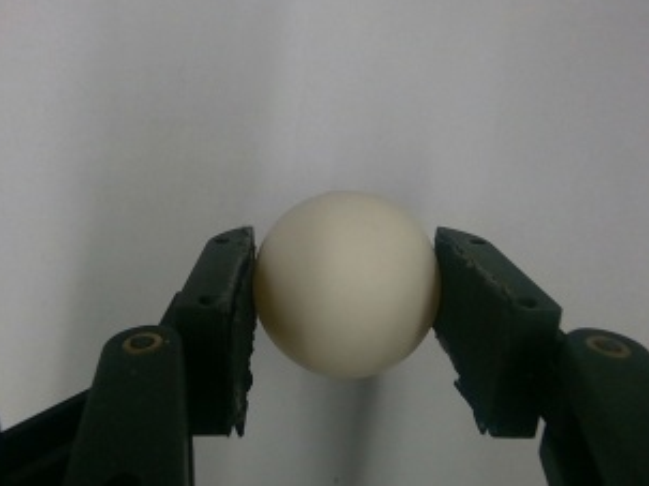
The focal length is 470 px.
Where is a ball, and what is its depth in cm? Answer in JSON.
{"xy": [345, 275], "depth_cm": 7.8}
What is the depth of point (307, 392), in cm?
14.7
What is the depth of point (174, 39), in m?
0.160
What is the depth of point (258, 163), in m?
0.154
